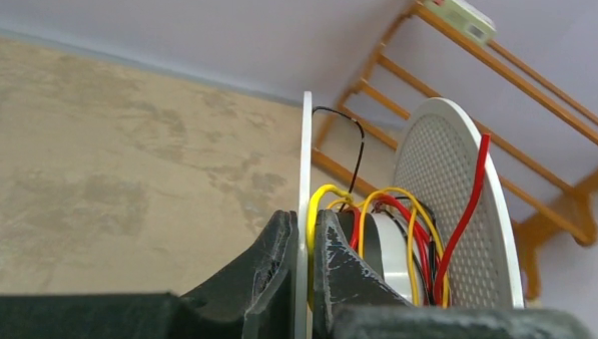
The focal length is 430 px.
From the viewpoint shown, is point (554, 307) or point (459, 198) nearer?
point (459, 198)

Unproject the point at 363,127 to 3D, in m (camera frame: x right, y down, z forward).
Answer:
(0.129, -0.083, 0.853)

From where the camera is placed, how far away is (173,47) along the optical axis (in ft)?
2.317

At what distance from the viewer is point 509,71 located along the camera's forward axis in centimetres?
62.3

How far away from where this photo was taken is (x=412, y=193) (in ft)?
0.678

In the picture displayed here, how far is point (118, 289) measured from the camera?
0.469 metres

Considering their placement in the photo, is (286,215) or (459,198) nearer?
(286,215)

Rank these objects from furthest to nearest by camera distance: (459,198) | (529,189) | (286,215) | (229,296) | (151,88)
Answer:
(529,189) > (151,88) > (459,198) > (286,215) > (229,296)

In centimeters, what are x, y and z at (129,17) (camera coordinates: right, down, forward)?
(-25.3, -22.8, 65.1)

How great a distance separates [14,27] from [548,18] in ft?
3.001

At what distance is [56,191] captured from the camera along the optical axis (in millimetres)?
503

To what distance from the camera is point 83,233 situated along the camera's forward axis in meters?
0.488

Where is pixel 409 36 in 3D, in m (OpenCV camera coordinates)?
(0.196, -0.235, 0.740)

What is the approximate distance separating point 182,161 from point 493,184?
1.722ft

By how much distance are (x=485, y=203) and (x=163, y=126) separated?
22.18 inches

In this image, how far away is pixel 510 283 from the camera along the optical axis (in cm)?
12.3

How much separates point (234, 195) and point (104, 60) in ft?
0.949

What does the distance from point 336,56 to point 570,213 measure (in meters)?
0.528

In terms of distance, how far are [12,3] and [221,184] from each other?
380 mm

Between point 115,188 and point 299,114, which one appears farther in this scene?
point 299,114

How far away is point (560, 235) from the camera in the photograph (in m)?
0.815

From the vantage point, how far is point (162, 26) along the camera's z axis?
67.2 centimetres

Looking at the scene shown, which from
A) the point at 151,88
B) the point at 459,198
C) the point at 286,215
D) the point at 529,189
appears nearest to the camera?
the point at 286,215
